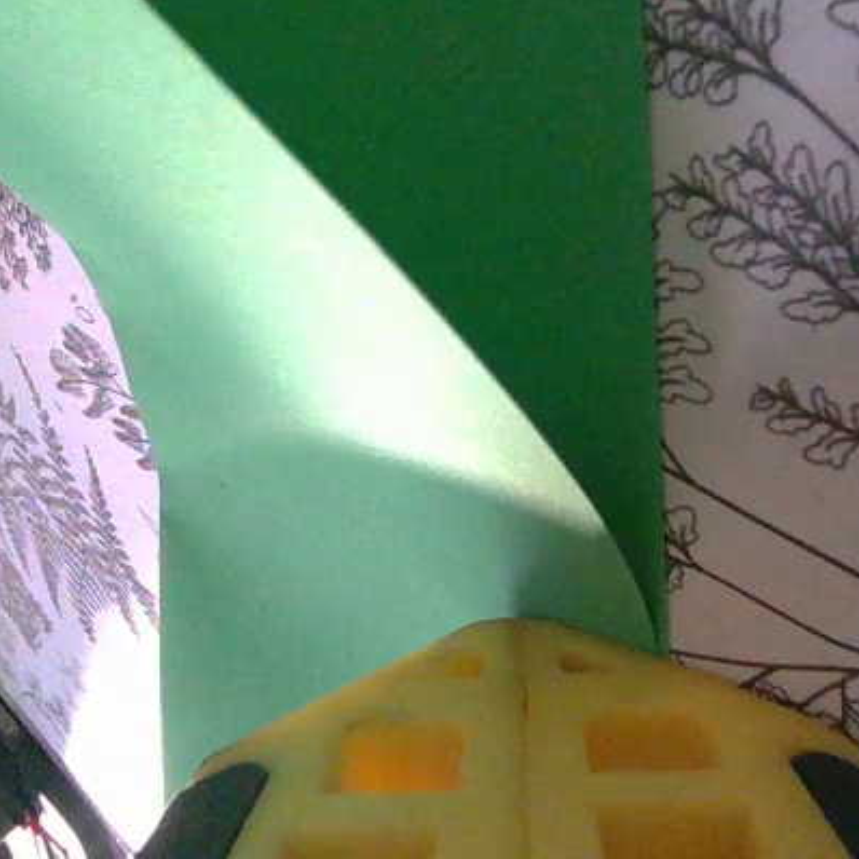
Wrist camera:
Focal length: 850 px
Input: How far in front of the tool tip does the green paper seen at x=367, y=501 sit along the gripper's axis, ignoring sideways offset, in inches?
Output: 0.5 in
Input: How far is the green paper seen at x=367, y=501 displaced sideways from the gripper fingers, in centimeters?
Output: 1.9 cm left
